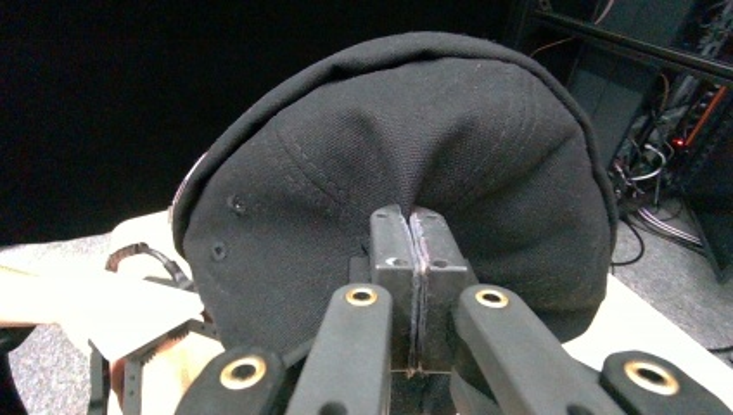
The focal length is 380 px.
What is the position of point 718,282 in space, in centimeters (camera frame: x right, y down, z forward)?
(129.4, 27.7, 137.2)

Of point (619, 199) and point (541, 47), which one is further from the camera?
point (619, 199)

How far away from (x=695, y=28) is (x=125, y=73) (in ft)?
5.234

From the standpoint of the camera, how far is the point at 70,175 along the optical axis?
3.481ft

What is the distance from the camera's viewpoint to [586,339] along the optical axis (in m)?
0.420

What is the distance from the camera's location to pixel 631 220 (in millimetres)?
1630

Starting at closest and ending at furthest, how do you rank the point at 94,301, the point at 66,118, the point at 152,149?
1. the point at 94,301
2. the point at 66,118
3. the point at 152,149

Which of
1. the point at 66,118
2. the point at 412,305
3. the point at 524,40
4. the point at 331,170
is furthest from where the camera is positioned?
the point at 524,40

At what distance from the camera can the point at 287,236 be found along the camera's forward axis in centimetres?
14.3

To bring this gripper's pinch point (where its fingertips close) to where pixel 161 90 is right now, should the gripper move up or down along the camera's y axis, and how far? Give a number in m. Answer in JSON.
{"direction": "up", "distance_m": 0.325}

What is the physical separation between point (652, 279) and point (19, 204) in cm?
208.6

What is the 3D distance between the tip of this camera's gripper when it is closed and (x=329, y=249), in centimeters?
3.3

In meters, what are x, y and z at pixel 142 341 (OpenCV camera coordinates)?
(-0.161, 0.097, 0.269)

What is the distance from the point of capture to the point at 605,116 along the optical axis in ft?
4.181

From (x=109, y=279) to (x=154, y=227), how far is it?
12.98 inches

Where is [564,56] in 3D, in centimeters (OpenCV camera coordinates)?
(69.0, -52.5, 129.7)

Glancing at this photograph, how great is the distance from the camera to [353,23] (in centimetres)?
110.2

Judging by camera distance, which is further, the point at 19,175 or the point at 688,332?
the point at 688,332

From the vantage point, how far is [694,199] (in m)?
1.561

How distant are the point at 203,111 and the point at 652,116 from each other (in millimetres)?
1588

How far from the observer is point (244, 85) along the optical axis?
1.096 metres

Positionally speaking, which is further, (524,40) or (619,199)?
(619,199)

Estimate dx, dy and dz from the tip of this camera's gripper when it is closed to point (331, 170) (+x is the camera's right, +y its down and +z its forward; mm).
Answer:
(-20, -19, 10)

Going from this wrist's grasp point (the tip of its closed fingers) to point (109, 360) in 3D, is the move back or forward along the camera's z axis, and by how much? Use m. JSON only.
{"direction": "forward", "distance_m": 0.144}

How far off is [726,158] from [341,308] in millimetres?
1923

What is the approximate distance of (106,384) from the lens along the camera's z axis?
257 millimetres

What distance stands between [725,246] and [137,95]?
6.661 feet
